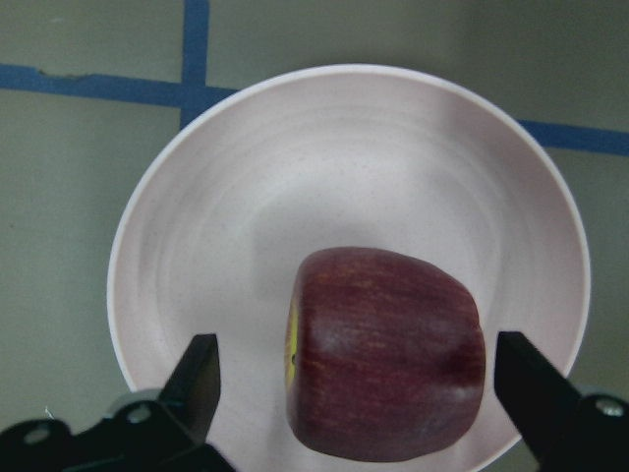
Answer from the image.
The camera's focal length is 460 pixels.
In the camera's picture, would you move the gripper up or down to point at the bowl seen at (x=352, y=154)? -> up
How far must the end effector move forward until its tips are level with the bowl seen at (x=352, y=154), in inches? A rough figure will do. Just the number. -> 2
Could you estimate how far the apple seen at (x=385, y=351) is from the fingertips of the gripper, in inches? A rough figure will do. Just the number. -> 1
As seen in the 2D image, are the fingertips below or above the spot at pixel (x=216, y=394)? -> above
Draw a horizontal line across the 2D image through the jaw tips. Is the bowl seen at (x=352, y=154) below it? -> no
